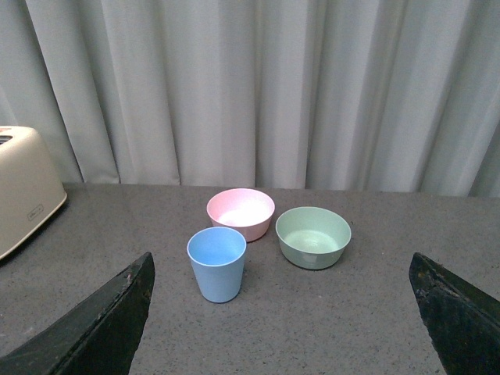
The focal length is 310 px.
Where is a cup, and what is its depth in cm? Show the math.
Position in the image: (216, 249)
Edges: (216, 226), (216, 302)
Size in pixels = 302 - 226 = 76 px
Physical size ~ 10.3 cm
Depth = focal length * physical size / size in pixels = 310 * 10.3 / 76 = 42.0 cm
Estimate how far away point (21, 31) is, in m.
0.546
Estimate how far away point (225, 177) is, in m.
0.697
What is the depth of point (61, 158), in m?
0.688
